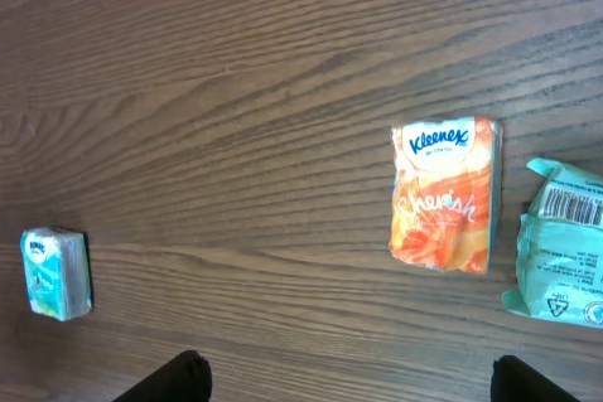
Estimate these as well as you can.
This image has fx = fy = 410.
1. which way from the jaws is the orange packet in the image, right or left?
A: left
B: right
B
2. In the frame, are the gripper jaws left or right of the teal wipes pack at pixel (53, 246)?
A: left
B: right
B
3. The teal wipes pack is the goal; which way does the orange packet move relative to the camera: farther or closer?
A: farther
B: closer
A
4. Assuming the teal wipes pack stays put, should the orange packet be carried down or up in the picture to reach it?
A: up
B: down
B
